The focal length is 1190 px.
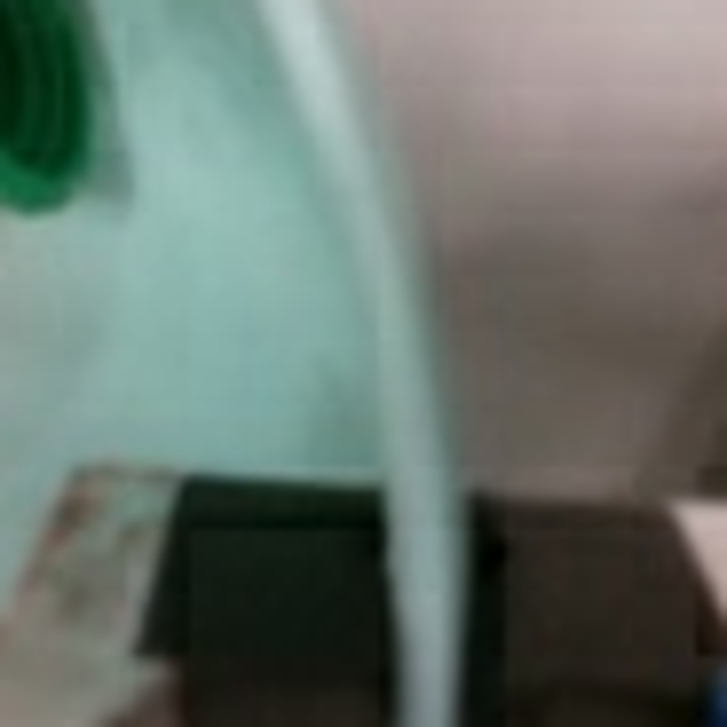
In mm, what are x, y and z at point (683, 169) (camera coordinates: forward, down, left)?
(240, -38, -64)

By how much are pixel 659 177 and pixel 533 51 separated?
1.40 inches

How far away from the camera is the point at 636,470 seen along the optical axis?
255mm

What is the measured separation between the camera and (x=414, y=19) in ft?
0.765

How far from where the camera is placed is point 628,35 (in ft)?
0.765

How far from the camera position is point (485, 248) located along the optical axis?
0.244 meters

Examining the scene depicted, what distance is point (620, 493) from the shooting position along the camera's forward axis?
25.7 cm

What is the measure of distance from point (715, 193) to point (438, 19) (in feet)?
0.213

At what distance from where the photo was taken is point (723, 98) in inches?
9.30

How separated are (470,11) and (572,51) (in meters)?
0.021

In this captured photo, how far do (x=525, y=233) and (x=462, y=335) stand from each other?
0.025 meters

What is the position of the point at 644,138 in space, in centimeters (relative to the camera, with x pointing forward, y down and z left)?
(23.8, -4.4, -5.5)

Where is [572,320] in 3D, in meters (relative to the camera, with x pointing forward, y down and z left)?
(0.248, -0.009, -0.043)

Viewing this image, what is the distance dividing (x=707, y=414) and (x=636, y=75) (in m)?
0.072

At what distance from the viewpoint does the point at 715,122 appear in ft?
0.779

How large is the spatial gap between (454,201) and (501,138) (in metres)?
0.015

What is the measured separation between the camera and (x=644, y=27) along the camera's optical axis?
0.764ft

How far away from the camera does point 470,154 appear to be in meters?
0.239
